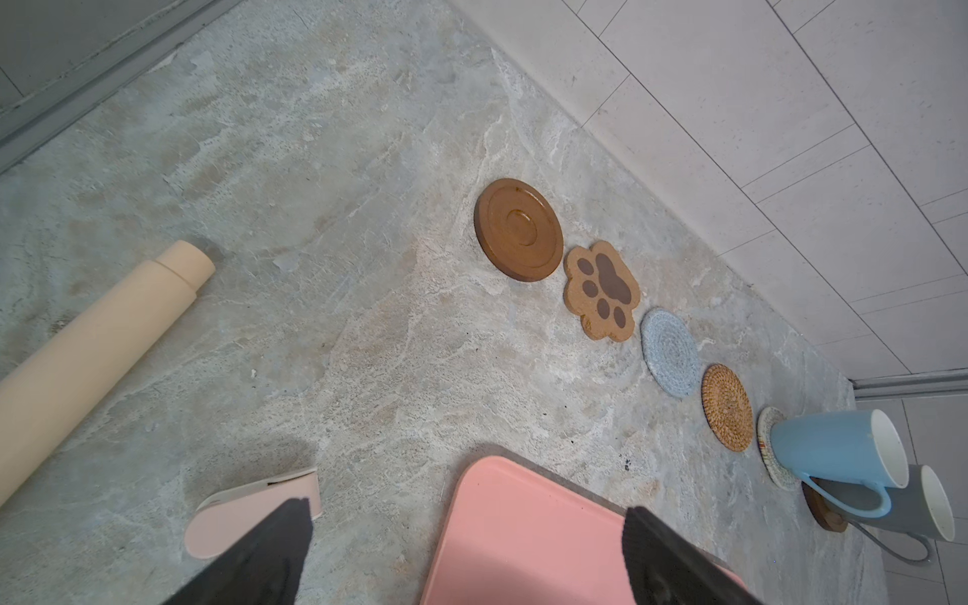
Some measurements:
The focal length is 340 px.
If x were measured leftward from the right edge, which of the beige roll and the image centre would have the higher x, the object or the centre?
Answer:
the object
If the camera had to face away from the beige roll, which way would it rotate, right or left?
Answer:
right
